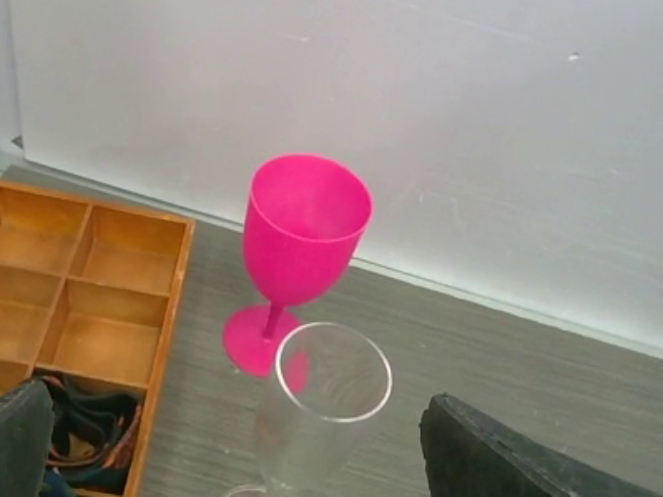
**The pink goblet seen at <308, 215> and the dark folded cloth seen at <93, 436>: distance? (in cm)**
22.3cm

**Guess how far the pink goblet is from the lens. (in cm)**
48.9cm

